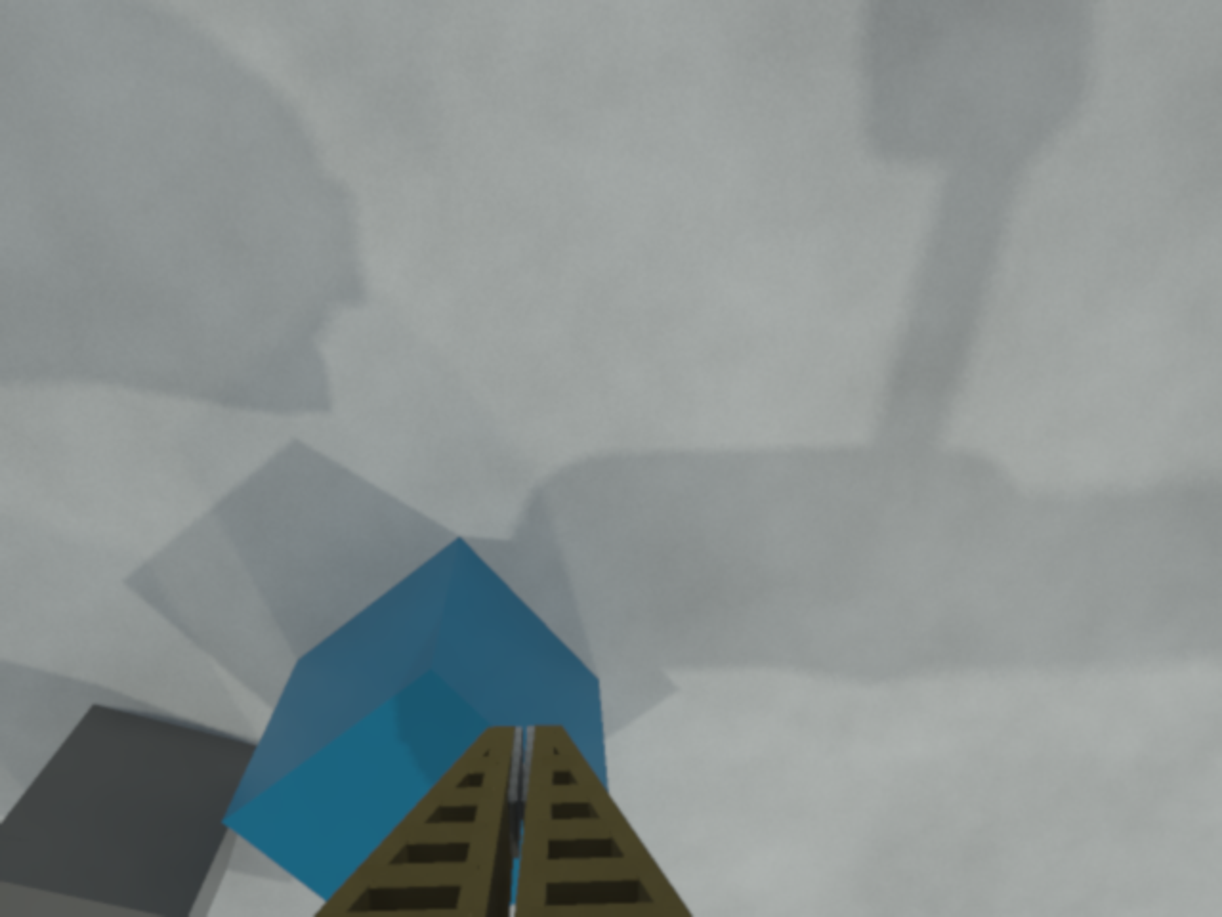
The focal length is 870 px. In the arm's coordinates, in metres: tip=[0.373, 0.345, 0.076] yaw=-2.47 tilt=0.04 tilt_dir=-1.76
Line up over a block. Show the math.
Block: pixel (403, 715)
Where the gripper would land: (534, 535)
Gap right in the image: about -0.024 m
Gap up in the image: about -0.010 m
Image right, in the arm's axes = (cos(yaw), sin(yaw)) = (cos(-2.47), sin(-2.47)) = (-0.783, -0.622)
Image up, in the arm's axes = (-sin(yaw), cos(yaw)) = (0.622, -0.783)
Move = gap right * image right + gap up * image up = -0.024 * (-0.783, -0.622) + (-0.010) * (0.622, -0.783) = (0.013, 0.023) m
Target = tip + move = (0.373, 0.345) + (0.013, 0.023) = (0.386, 0.368) m
Distance to move = sqrt(0.013^2 + 0.023^2) = 0.026 m
Lined up already (within 0.02 m)? 0.026 >= 0.02, so no
